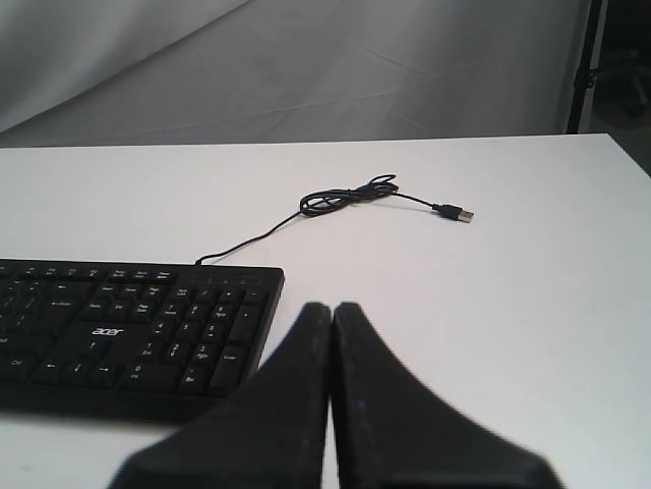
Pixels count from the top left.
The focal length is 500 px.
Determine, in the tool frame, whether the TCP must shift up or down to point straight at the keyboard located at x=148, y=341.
Down.
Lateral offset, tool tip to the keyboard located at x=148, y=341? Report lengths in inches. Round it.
Left 5 inches.
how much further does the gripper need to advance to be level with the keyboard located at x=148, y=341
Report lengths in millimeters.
Approx. 203 millimeters.
